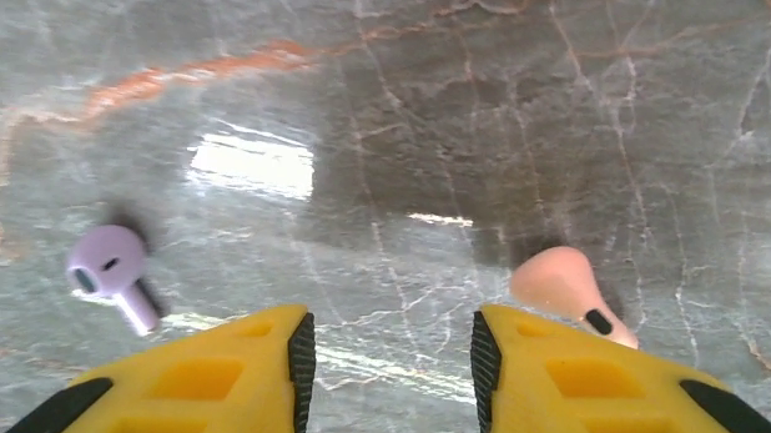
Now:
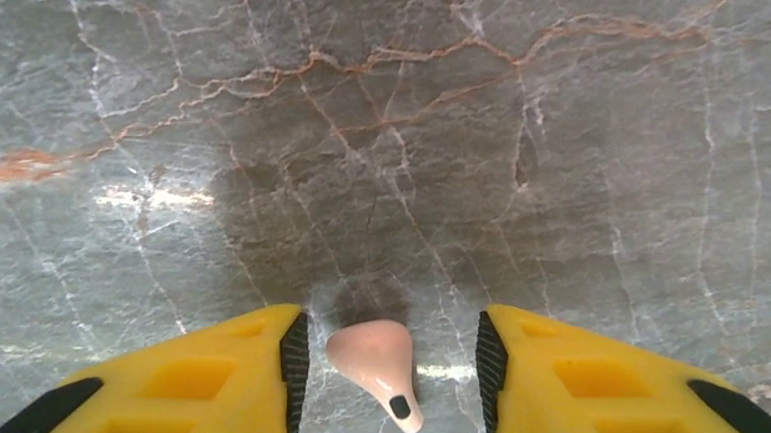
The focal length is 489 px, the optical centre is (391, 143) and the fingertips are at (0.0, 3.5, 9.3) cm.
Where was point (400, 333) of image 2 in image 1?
[584, 265]
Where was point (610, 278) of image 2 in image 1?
out of view
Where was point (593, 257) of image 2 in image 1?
out of view
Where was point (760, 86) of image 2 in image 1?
out of view
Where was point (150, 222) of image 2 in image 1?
[374, 123]
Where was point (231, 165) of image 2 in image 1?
[463, 76]
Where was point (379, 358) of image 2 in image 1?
[564, 286]
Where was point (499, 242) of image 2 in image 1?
[707, 190]
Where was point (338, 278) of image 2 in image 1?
[535, 204]
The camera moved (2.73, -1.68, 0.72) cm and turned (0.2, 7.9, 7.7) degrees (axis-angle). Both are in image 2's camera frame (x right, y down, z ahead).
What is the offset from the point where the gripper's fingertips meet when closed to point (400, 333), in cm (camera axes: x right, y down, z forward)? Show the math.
Match in image 1: (584, 265)
Lens distortion: small
Corrected for the turn = (584, 265) rotated by (-0.2, -7.9, -7.7) degrees = (524, 240)
Parallax in x = 524 - 400 = 124 px
Pixels from centre = 524 - 391 = 133 px
Depth = (focal length · move right - pixels from centre · move ahead) / parallax = (489 · 2.73 - 133 · 0.72) / 124 = (1334.97 - 95.76) / 124 = 1239.21 / 124 = 10.0 cm
Right of the camera = (x - centre x) · depth / focal length = (400 - 391) · 10.0 / 489 = 0.2 cm
Down from the camera = (y - centre y) · depth / focal length = (333 - 143) · 10.0 / 489 = 3.9 cm
Offset = (right, down, depth) - fingertips = (0.2, 3.9, 10.0) - (0.0, 3.5, 9.3) = (0.2, 0.4, 0.7) cm
Is that point where the fingertips would close? yes
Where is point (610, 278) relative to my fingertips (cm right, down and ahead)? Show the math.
Match in image 1: out of view, so can't triangulate
Depth by eye ≈ 9.7 cm
Right of the camera = (x - centre x) · depth / focal length = (610 - 391) · 9.7 / 489 = 4.3 cm
Down from the camera = (y - centre y) · depth / focal length = (278 - 143) · 9.7 / 489 = 2.7 cm
Offset = (right, down, depth) - fingertips = (4.3, 2.7, 9.7) - (0.0, 3.5, 9.3) = (4.3, -0.8, 0.4) cm
Is that point where the fingertips would close? maybe
